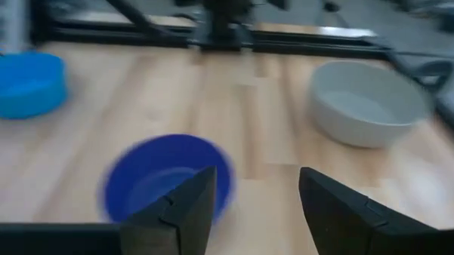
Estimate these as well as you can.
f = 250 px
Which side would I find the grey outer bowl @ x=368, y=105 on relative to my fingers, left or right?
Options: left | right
right
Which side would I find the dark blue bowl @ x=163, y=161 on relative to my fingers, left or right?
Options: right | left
left
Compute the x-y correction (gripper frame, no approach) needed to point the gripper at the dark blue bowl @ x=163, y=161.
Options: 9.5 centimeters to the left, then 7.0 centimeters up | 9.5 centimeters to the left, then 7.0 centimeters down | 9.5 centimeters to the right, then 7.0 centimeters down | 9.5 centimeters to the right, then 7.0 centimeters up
9.5 centimeters to the left, then 7.0 centimeters down
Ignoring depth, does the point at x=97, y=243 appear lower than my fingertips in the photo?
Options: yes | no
yes
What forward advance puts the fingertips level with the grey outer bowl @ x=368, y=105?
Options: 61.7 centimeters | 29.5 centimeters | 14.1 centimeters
29.5 centimeters
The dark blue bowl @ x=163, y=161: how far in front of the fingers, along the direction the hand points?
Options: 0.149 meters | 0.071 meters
0.149 meters
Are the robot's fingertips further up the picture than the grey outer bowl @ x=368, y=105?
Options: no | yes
no
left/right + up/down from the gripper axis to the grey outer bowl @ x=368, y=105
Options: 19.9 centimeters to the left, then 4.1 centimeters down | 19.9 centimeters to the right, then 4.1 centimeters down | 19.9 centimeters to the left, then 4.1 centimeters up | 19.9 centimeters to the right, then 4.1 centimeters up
19.9 centimeters to the right, then 4.1 centimeters down
